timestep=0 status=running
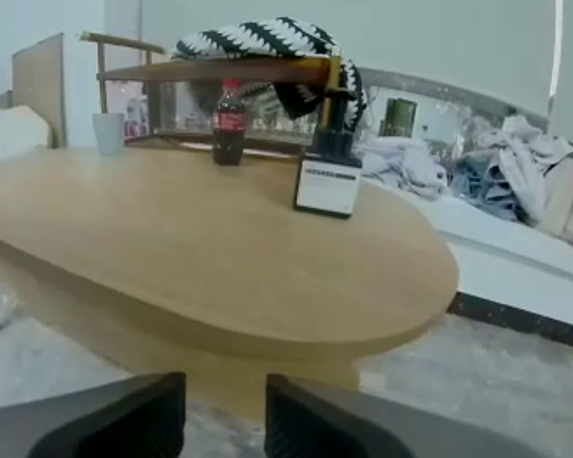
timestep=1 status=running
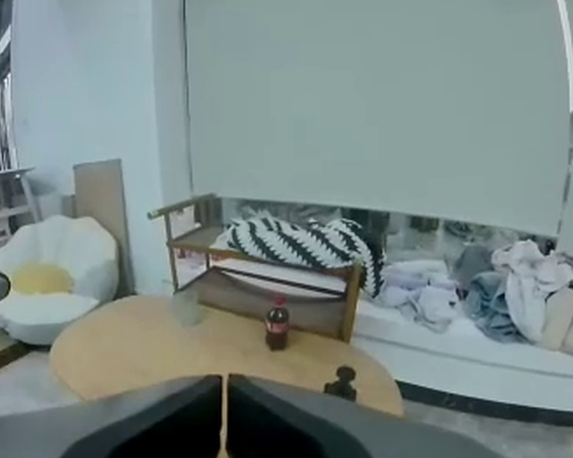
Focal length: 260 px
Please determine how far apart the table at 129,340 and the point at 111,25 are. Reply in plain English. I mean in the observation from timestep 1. 65.6 inches or so.
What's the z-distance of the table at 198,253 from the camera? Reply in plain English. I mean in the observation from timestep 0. 7.5 inches.
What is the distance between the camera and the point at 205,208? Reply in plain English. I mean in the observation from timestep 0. Roughly 10.9 inches.
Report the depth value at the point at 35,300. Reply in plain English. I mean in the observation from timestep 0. Roughly 6.8 inches.
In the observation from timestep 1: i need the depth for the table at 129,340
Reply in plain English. 25.9 inches, roughly.
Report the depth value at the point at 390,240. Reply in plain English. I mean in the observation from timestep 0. 10.6 inches from the camera.
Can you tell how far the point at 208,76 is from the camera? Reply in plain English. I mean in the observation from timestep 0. 27.2 inches or so.
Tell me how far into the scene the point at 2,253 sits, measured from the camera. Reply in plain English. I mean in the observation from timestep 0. I'd estimate 6.2 inches.
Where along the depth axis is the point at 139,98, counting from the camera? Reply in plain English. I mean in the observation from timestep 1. That's 45.3 inches.
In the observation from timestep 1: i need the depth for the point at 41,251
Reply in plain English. The depth is 49.5 inches.
